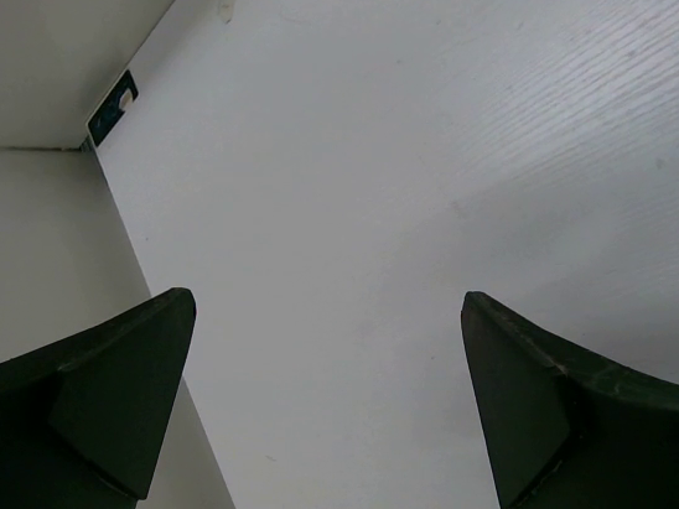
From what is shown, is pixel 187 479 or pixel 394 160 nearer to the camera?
pixel 394 160

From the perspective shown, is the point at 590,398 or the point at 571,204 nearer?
the point at 590,398

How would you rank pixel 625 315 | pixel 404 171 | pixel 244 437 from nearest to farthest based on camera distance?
pixel 625 315 → pixel 404 171 → pixel 244 437

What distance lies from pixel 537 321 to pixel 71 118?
55.5cm

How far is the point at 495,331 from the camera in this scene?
0.116 meters

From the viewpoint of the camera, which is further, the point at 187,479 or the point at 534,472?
the point at 187,479

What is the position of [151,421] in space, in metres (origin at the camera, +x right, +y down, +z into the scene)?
(-0.047, 0.041, 0.121)

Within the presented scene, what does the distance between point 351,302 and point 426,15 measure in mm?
219

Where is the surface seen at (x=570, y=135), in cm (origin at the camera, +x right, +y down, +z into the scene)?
(13.7, -7.1, 28.5)

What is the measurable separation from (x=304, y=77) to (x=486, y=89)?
152 mm

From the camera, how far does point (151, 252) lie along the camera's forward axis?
54.5cm

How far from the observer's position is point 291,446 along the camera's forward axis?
46.0 cm

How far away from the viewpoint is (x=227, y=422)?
0.511 meters

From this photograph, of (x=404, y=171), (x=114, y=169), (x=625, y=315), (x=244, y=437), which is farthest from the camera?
(x=114, y=169)

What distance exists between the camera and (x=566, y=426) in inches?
3.08

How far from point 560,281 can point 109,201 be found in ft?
1.866

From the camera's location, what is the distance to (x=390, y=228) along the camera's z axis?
36.5cm

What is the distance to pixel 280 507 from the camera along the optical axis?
0.483 metres

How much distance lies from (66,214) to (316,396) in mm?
396

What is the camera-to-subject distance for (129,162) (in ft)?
1.794

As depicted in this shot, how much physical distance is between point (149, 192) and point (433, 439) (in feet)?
1.263

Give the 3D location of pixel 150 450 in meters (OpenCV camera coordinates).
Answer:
(-0.047, 0.049, 0.121)

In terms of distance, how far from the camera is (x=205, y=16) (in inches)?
17.54
